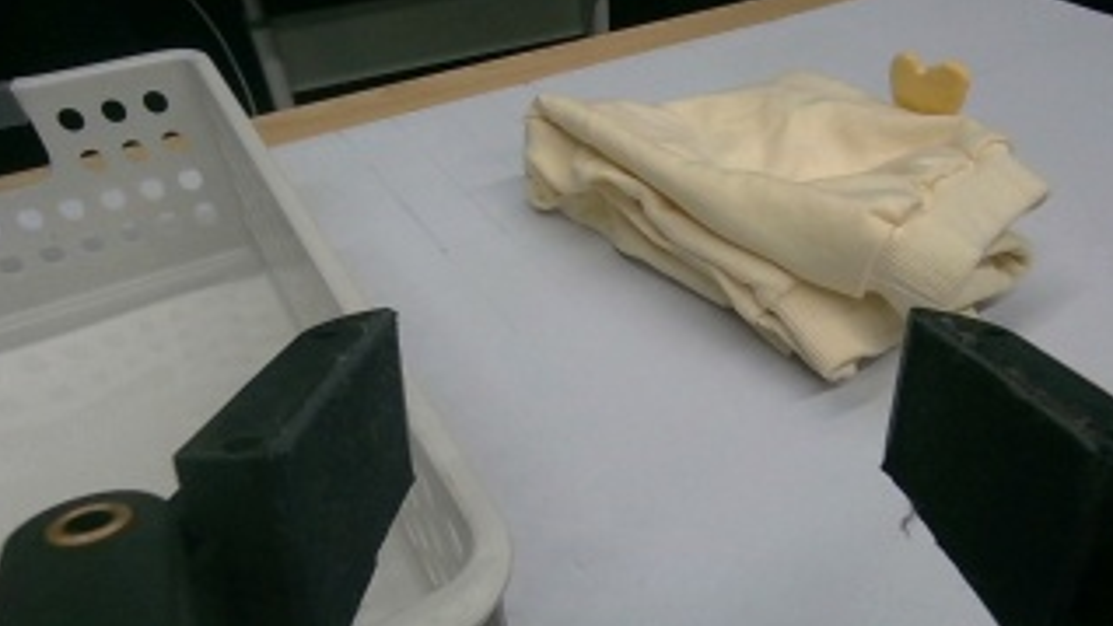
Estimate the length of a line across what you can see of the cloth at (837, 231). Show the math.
Physical size ~ 21.3 cm
Opposite edges: (526, 142), (1014, 282)
Size in the image = sqrt((1014 - 526)**2 + (282 - 142)**2) = 508 px
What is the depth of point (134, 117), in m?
0.29
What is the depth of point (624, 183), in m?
0.30
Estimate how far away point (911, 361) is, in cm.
10.4
